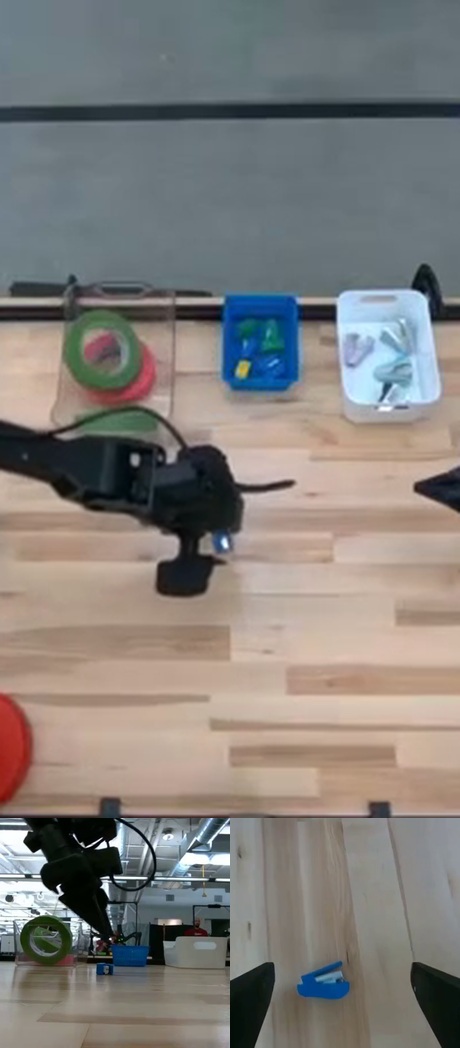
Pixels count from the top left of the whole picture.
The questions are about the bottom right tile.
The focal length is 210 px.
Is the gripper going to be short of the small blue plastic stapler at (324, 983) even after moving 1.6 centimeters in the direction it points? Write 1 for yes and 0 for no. 1
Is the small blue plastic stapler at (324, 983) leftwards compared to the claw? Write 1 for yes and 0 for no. 1
